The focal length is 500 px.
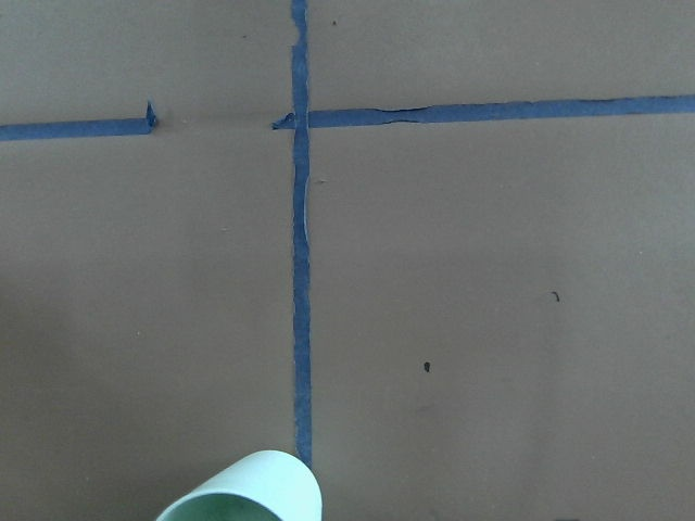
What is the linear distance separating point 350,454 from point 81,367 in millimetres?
170

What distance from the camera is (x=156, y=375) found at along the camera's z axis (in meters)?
0.301

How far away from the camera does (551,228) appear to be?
287mm

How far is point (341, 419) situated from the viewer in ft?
0.957

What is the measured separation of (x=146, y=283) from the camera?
304 millimetres

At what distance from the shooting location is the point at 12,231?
0.312 m

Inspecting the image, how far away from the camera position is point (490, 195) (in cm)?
29.0

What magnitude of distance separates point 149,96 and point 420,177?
17.4cm

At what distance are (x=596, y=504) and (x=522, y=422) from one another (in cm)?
6.0

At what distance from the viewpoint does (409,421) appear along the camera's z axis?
11.36 inches

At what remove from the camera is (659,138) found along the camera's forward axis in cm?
28.4

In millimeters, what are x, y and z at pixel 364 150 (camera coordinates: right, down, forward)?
(9, -64, 298)

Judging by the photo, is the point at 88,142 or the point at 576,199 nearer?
the point at 576,199

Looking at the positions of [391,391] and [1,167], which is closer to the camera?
[391,391]

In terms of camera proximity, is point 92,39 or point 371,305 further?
point 92,39

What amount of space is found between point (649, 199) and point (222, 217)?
247mm

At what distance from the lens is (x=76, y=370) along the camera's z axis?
12.00 inches

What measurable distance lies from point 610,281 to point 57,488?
1.143 feet

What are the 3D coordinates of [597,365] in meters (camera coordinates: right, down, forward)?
(0.140, 0.060, 0.282)

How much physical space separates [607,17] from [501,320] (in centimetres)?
18.6

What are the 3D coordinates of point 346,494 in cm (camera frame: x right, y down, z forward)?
(-0.1, 13.6, 28.9)
